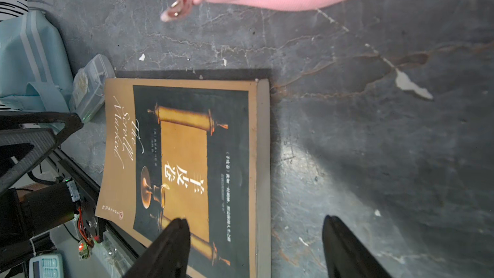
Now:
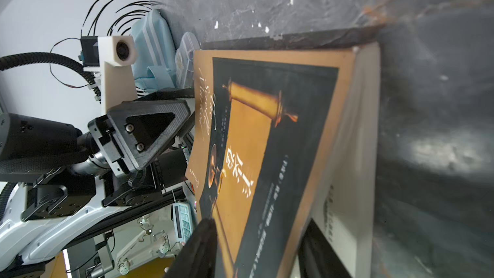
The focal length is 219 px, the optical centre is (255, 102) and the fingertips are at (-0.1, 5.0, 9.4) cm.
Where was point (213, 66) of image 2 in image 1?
[134, 93]
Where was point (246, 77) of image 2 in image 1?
[174, 101]
